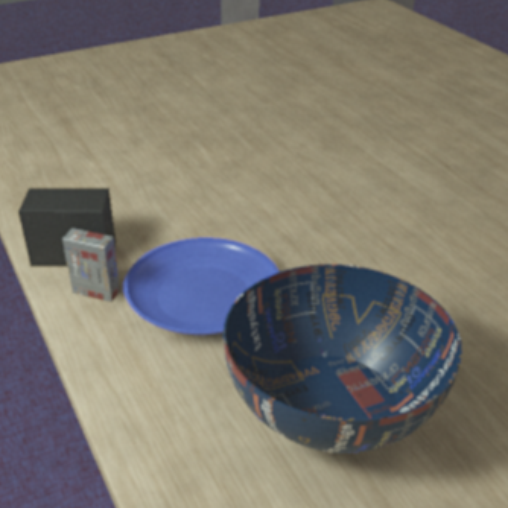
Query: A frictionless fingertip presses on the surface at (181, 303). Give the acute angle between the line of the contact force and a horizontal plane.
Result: 90 deg
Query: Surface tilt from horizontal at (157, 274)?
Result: 22 deg
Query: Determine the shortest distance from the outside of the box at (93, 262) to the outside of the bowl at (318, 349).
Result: 0.20m
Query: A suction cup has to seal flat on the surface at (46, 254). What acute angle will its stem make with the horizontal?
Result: 0 deg
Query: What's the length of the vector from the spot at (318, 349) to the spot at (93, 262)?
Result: 0.30m
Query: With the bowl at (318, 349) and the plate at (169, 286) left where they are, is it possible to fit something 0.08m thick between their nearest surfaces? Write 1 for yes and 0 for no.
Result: 0
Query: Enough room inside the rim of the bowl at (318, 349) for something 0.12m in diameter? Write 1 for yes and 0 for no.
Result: 1
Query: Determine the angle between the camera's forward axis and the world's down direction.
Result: 55 deg
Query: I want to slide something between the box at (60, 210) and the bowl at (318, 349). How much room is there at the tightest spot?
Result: 0.26m
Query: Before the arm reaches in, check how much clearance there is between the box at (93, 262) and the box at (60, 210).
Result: 0.03m
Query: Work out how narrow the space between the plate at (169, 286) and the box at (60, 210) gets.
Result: 0.04m
